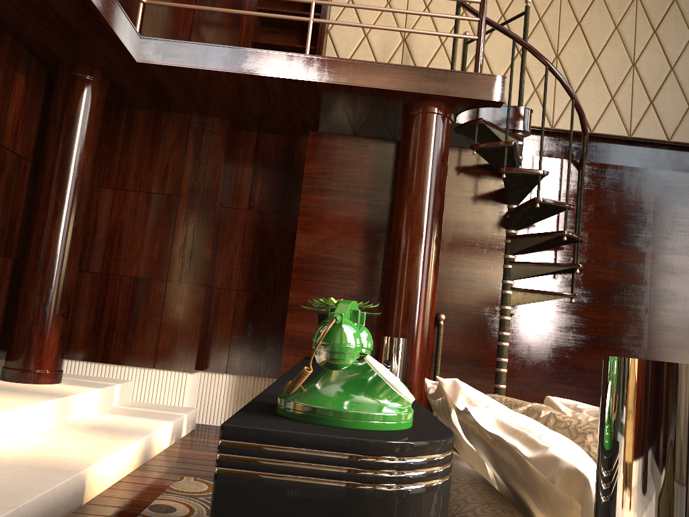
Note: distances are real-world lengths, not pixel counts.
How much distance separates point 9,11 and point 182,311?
6.72 feet

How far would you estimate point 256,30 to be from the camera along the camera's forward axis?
4533 millimetres

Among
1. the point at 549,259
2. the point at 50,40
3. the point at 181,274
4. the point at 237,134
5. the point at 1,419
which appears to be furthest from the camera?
the point at 237,134

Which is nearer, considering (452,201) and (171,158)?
(452,201)

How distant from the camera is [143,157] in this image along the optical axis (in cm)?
427

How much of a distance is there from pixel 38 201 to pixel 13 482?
6.56 feet

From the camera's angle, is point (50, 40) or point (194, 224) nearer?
point (50, 40)

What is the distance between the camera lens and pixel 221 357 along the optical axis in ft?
14.3

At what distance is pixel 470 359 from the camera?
12.5ft

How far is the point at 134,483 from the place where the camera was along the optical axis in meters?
2.64

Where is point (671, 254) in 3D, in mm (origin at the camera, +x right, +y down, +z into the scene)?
(2150, -29, 3927)

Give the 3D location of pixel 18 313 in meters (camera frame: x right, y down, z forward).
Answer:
(-1.89, 0.32, 3.46)

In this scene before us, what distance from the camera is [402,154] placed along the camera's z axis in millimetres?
3682

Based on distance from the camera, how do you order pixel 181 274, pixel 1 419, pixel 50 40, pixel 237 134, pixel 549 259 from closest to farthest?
pixel 1 419, pixel 50 40, pixel 549 259, pixel 181 274, pixel 237 134

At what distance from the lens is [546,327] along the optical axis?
12.6 feet

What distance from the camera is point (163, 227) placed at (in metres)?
4.22

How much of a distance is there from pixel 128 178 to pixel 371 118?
5.83 feet

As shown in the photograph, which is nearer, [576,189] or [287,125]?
[576,189]

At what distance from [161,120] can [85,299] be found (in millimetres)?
1376

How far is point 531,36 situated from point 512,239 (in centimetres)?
185

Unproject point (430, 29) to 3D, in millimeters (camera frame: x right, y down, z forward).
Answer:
(674, -1800, 4687)

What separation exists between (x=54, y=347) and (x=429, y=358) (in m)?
2.20

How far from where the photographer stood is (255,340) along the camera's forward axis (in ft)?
14.3
